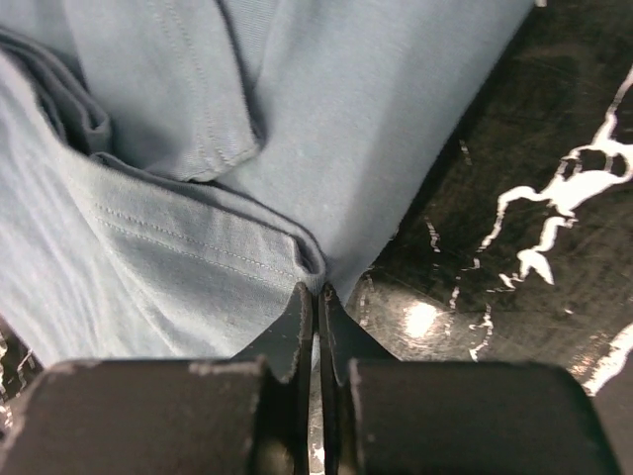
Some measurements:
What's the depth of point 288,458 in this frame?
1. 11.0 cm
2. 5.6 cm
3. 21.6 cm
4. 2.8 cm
2
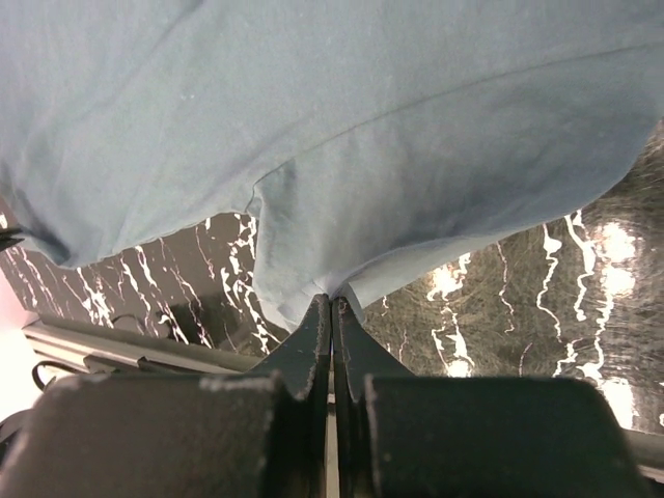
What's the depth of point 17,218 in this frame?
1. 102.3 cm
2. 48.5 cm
2
